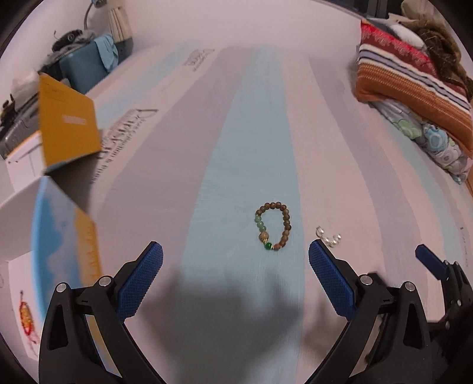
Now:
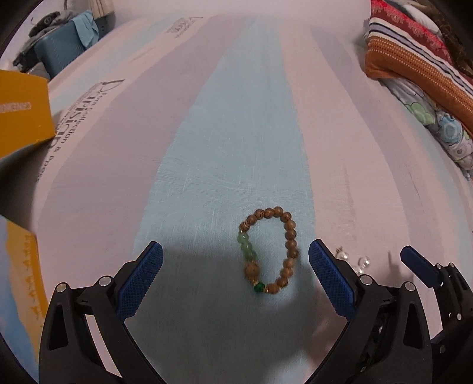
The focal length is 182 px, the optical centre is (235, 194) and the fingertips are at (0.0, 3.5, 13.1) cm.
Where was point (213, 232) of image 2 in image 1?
[240, 216]
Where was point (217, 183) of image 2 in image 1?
[241, 189]
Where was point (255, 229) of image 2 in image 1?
[265, 214]
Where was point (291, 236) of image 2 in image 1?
[286, 218]
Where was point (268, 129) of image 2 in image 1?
[273, 154]
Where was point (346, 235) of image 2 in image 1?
[322, 220]
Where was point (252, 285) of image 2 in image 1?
[264, 243]
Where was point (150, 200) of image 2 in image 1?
[199, 198]
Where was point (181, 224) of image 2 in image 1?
[220, 212]
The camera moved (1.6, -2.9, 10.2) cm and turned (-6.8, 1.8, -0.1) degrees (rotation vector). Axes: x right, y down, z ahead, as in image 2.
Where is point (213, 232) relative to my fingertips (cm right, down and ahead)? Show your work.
In image 1: (240, 216)
Lens distortion: small
With the camera's turn undone = (240, 216) rotated by (6.8, -1.8, 0.1) degrees = (234, 194)
Shift in y = 194 − 232 = -38 px
Pixels from centre = 194 − 194 = 0 px
Depth = (focal length × move down − pixels from centre × move ahead) / shift = (182 × (-2.9) − 0 × 10.2) / (-38) = (-527.8 − 0) / (-38) = -527.8 / (-38) = 13.9 cm
Right of the camera = (x − centre x) × depth / focal length = (213 − 235) × 13.9 / 182 = -1.7 cm
Down from the camera = (y − centre y) × depth / focal length = (232 − 194) × 13.9 / 182 = 2.9 cm
Offset = (right, down, depth) − fingertips = (-1.7, 2.9, 13.9) − (0.0, 3.5, 13.1) = (-1.7, -0.6, 0.8) cm
Would the fingertips close on that exact spot? maybe
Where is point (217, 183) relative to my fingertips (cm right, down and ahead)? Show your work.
In image 1: (241, 189)
Lens distortion: small
With the camera's turn undone = (241, 189) rotated by (6.8, -1.8, 0.1) degrees = (235, 167)
Shift in x = 235 − 217 = 18 px
Pixels from centre = 235 − 235 = 0 px
Depth = (focal length × move right − pixels from centre × move ahead) / shift = (182 × 1.6 − 0 × 10.2) / 18 = (291.2 − 0) / 18 = 291.2 / 18 = 16.2 cm
Right of the camera = (x − centre x) × depth / focal length = (217 − 235) × 16.2 / 182 = -1.6 cm
Down from the camera = (y − centre y) × depth / focal length = (183 − 194) × 16.2 / 182 = -1.0 cm
Offset = (right, down, depth) − fingertips = (-1.6, -1.0, 16.2) − (0.0, 3.5, 13.1) = (-1.6, -4.5, 3.1) cm
Would the fingertips close on that exact spot? no
